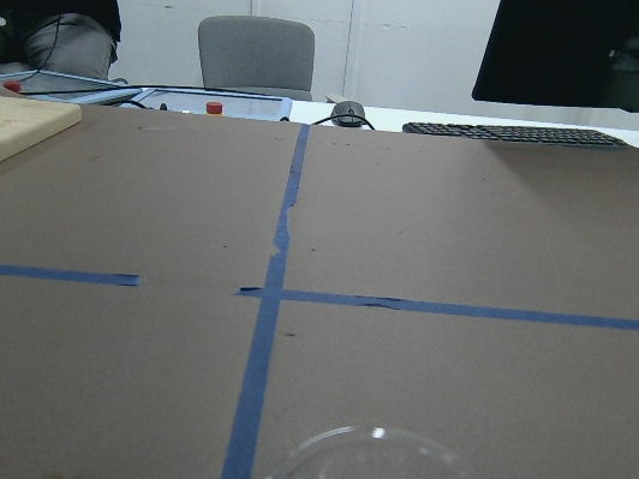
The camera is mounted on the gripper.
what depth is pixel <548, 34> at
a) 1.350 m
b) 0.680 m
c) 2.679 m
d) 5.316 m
b)
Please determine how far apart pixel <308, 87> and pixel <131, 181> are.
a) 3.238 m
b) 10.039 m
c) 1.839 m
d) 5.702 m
c)
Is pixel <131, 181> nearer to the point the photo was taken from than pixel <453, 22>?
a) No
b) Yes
b)
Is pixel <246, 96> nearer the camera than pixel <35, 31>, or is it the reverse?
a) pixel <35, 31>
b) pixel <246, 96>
b)
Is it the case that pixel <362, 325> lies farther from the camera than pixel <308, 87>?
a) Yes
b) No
b)
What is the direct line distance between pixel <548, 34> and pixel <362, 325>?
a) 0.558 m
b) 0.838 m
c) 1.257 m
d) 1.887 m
a)
